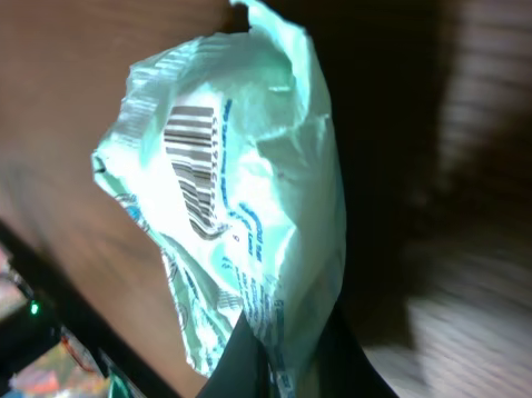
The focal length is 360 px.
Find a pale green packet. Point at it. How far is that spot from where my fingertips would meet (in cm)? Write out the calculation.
Where the fingertips would meet: pixel (279, 328), depth ≈ 9.5 cm
Pale green packet: pixel (215, 157), depth ≈ 6.7 cm
Forward = object depth − fingertip depth = 6.7 − 9.5 = -2.8 cm
Right of the fingertips ≈ -1.2 cm
Down from the fingertips ≈ -4.2 cm
Distance = √(forward² + right² + down²) = √((-2.8)² + (-1.2)² + (-4.2)²) = 5.2 cm
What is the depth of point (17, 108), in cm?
21.3
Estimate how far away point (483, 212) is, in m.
0.067
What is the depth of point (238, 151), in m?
0.064
